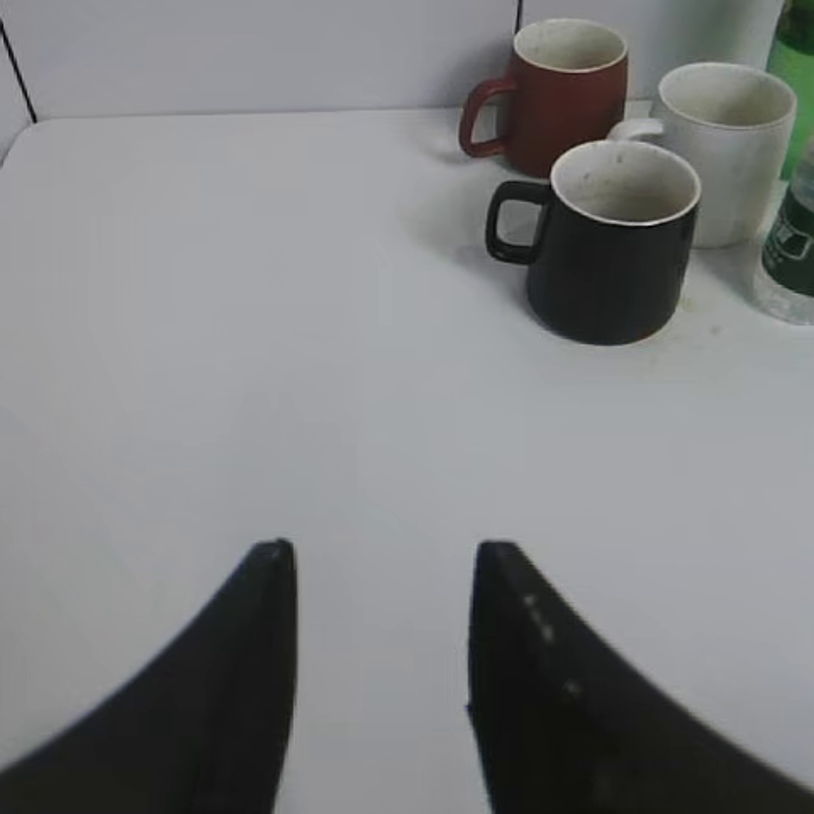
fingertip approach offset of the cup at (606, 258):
34.2 centimeters.
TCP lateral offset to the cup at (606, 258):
Right 12.5 centimeters.
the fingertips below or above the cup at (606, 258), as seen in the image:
Below.
